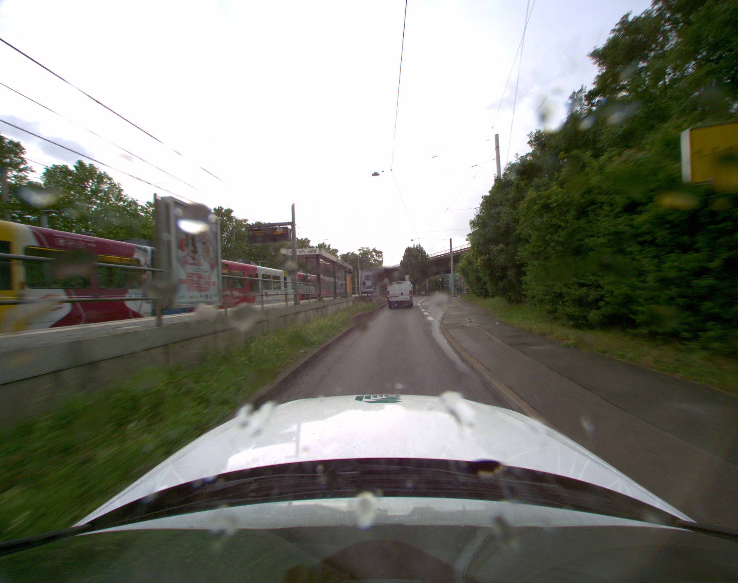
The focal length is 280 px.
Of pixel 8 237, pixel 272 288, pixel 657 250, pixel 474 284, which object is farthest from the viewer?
pixel 474 284

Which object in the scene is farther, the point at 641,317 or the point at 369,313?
the point at 369,313

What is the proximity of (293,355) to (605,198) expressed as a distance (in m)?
7.16

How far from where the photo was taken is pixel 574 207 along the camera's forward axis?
6234 mm

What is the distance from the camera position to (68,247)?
808 cm

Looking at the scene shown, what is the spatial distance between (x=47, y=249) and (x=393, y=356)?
384 inches

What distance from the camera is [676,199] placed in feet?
14.3

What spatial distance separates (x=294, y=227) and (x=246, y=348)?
6203 mm

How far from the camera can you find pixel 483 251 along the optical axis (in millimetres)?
16525

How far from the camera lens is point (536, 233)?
750 centimetres

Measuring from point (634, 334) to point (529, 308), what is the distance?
5.95 metres

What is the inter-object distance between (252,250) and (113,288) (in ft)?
139

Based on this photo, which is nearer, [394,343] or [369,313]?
[394,343]

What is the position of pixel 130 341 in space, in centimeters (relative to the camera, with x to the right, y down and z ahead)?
(-326, 68, 369)

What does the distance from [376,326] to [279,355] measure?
658 cm

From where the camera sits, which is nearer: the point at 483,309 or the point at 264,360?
the point at 264,360

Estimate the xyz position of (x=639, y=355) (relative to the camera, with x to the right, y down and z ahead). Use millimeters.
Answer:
(4404, 1075, 4592)

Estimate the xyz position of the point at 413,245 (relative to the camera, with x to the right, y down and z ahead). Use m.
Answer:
(9.60, -10.74, 68.04)

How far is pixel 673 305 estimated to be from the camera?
15.3 ft

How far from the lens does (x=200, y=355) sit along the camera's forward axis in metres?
5.02

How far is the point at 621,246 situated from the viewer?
5134 mm

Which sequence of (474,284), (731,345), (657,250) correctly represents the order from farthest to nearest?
(474,284) → (657,250) → (731,345)

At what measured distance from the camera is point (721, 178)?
2.86 metres
